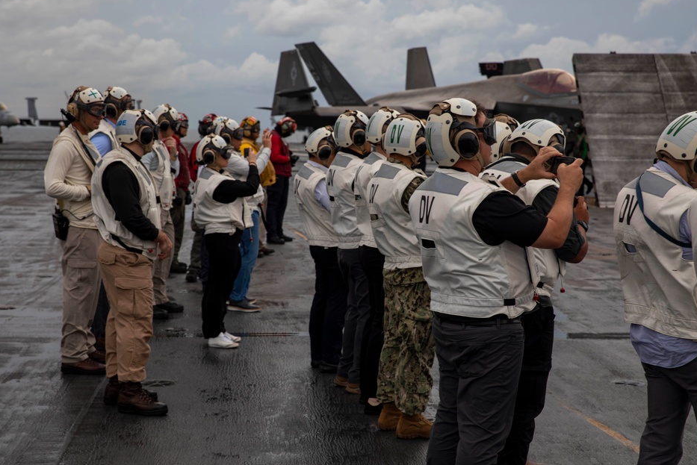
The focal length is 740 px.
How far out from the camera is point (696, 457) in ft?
15.6

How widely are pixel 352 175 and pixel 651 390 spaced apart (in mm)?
2918

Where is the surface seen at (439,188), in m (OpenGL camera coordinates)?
(0.44, 0.21, -3.63)

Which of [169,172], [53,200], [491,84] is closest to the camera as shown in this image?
[169,172]

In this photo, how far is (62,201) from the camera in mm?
6270

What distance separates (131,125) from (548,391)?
12.8 feet

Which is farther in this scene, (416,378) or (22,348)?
(22,348)

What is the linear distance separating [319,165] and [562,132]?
323 centimetres

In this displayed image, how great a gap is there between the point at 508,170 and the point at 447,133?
53 cm

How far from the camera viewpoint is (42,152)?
4521 cm

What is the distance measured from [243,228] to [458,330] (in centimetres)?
393

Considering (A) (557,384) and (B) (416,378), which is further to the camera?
(A) (557,384)

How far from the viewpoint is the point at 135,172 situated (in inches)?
209

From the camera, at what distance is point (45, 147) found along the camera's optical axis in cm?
5328

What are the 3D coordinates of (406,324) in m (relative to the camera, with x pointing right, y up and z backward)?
(0.39, -0.62, -4.99)

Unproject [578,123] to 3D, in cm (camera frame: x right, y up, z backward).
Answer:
(789, 374, -2555)

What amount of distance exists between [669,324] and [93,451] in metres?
3.53

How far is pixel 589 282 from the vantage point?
10.7m

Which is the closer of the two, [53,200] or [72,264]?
[72,264]

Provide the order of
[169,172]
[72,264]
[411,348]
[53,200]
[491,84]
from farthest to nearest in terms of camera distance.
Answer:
[491,84] > [53,200] > [169,172] > [72,264] > [411,348]

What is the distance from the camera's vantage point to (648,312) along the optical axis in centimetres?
365

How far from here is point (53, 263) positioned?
38.5ft

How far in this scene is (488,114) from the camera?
4.43 m
